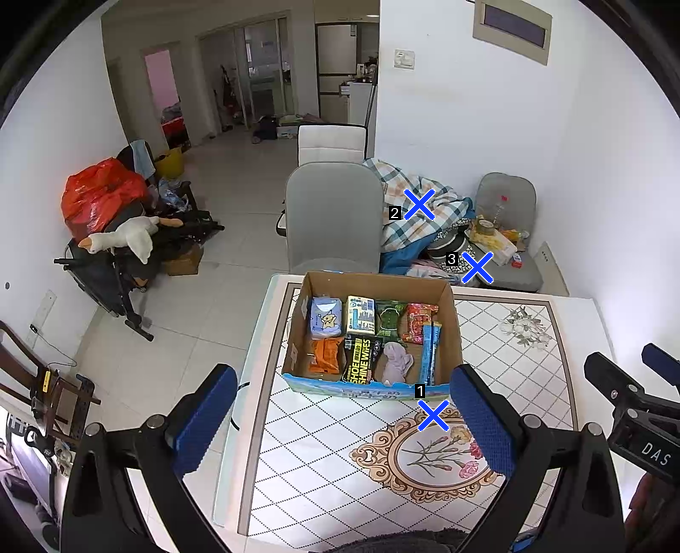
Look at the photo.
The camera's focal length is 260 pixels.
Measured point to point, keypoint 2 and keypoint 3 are 0.40 m apart.
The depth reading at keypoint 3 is 1.10 m.
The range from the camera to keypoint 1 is 0.46 m.
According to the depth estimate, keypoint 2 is 1.11 m from the camera.
